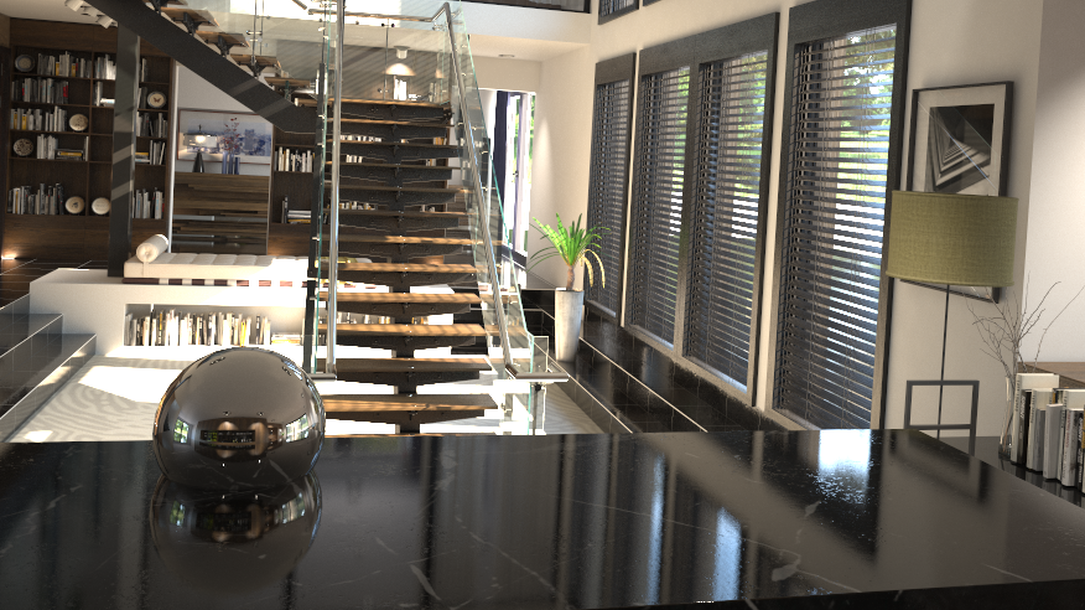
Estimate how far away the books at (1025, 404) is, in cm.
395.9
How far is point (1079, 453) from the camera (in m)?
3.644
